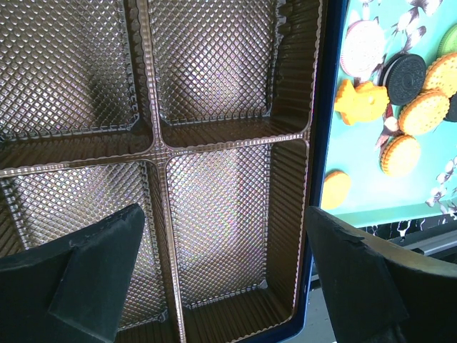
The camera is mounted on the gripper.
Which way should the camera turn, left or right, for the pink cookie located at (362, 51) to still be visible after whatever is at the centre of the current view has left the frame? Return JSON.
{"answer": "right"}
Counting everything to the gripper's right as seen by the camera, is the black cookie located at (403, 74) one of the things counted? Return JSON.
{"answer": "yes"}
